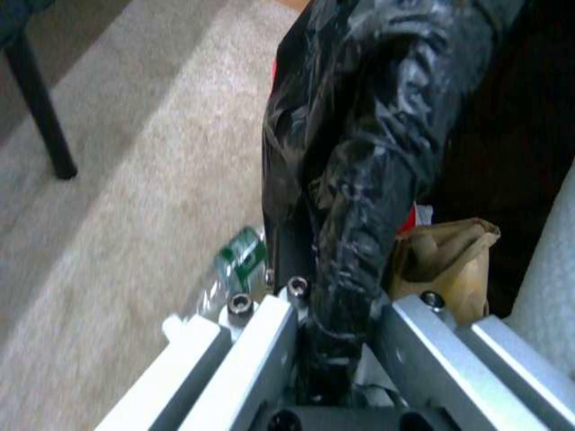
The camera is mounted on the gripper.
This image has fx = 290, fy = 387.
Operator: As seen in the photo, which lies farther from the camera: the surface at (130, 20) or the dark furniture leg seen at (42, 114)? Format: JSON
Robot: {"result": "surface at (130, 20)"}
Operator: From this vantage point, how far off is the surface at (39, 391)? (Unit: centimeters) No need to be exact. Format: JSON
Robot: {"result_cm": 31}
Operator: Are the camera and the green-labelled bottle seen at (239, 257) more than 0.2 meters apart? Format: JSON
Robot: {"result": true}
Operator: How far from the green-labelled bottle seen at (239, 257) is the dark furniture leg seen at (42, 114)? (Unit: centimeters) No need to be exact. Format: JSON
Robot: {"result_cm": 28}
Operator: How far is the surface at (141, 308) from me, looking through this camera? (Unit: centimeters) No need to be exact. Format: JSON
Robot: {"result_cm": 38}
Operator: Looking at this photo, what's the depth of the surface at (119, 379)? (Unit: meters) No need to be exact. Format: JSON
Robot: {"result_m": 0.34}
